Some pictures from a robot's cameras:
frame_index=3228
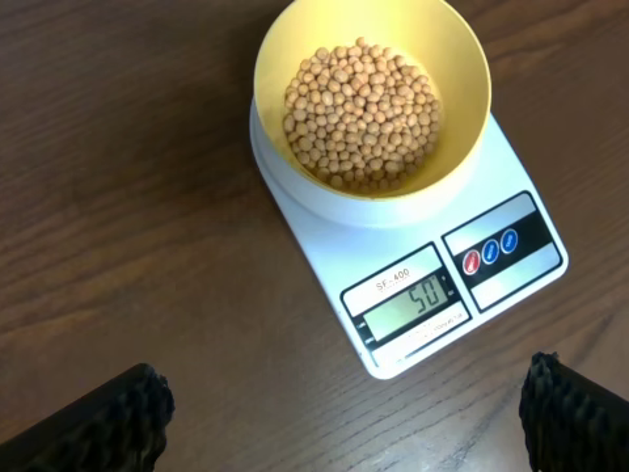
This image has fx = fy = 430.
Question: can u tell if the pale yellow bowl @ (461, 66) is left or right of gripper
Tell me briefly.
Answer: Right, that's it.

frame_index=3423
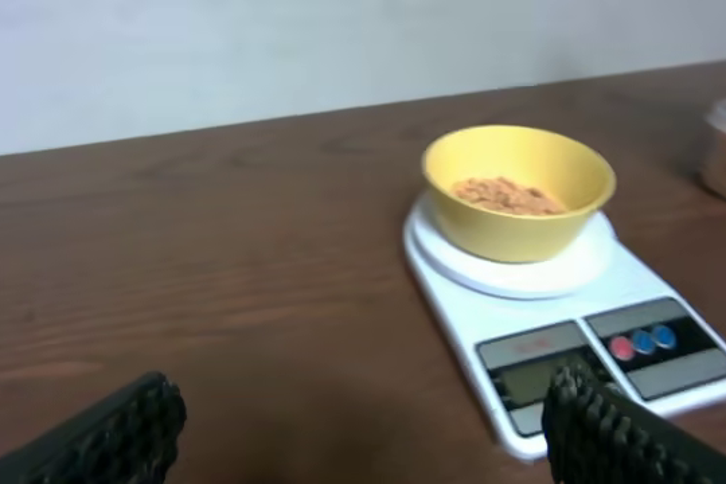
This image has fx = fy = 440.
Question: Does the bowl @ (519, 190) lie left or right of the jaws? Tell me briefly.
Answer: The bowl @ (519, 190)? right.

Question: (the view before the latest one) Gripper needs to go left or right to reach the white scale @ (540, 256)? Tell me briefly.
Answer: Right, no doubt.

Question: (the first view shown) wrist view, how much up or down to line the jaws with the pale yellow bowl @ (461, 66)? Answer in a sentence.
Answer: Shift 5.5 cm up to line up.

